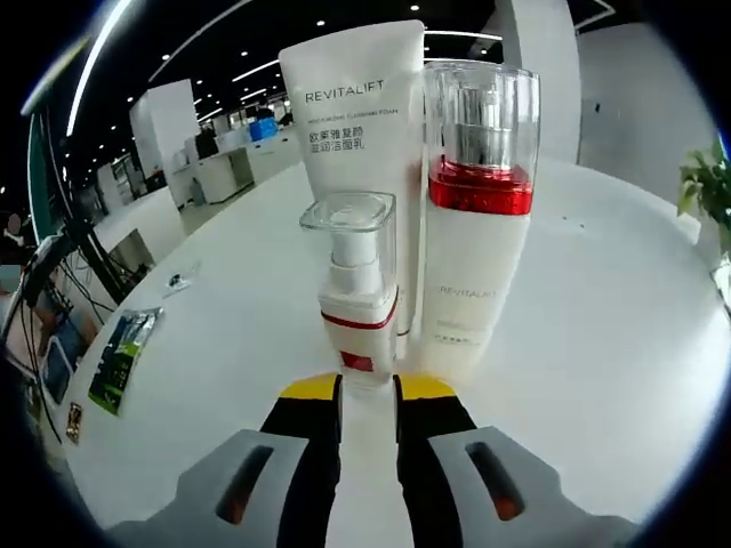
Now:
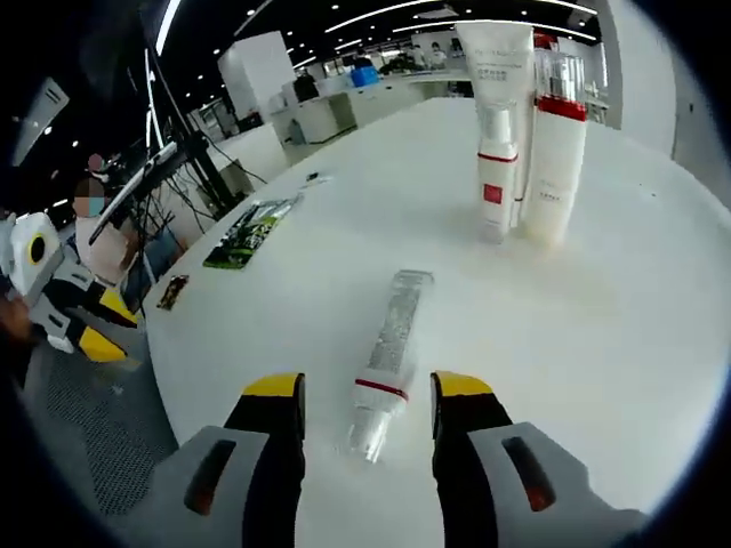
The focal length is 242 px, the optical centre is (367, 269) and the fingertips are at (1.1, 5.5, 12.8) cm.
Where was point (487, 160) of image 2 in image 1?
[340, 325]
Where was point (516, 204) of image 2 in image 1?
[401, 339]
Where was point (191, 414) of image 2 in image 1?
out of view
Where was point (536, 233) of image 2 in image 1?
[436, 373]
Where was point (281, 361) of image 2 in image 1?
out of view
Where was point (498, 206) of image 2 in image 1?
[369, 372]
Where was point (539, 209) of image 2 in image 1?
[437, 352]
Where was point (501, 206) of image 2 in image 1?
[374, 370]
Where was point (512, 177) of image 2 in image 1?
[387, 338]
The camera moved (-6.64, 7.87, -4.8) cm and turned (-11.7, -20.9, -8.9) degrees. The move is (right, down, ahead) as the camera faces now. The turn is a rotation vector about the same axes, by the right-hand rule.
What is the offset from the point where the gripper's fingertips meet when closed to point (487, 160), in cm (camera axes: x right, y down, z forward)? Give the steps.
In image 1: (340, 325)
Lens distortion: too large to triangulate
Depth by eye: about 14.4 cm
Right of the camera: about 8.5 cm
Down from the camera: about -7.7 cm
From the fingertips = (right, down, depth) - fingertips = (8.5, -7.7, 14.4) - (1.1, 5.5, 12.8) = (7.4, -13.2, 1.6) cm
Between the fingers? no
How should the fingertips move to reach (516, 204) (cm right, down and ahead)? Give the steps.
In image 1: (401, 339)
Lens distortion: too large to triangulate
Depth by eye: about 18.0 cm
Right of the camera: about 13.3 cm
Down from the camera: about -5.7 cm
From the fingertips = (right, down, depth) - fingertips = (13.3, -5.7, 18.0) - (1.1, 5.5, 12.8) = (12.2, -11.2, 5.2) cm
Between the fingers? no
